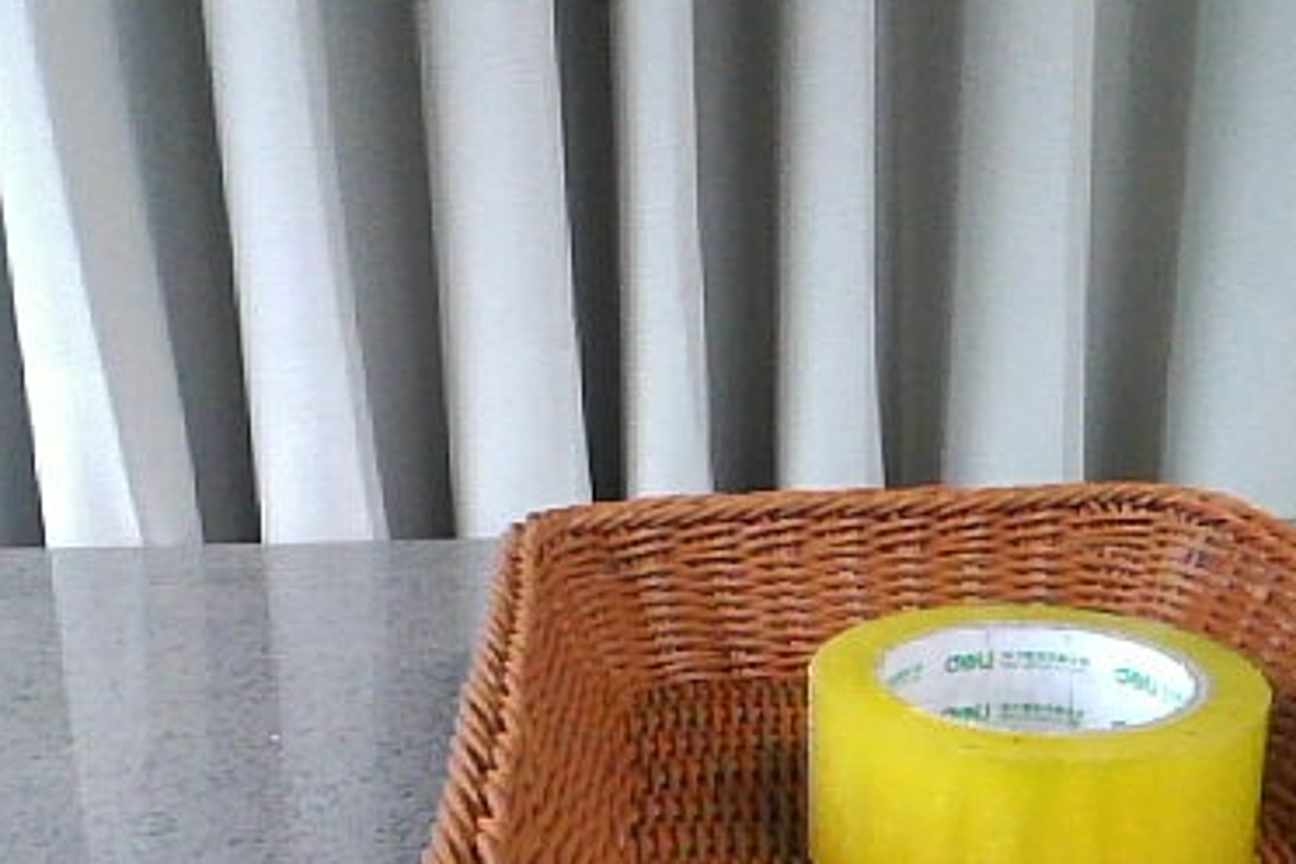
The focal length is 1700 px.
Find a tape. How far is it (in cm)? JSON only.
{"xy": [1036, 778], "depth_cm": 36.8}
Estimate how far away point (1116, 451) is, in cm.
79.5
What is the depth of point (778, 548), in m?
0.56
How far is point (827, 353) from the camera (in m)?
0.75
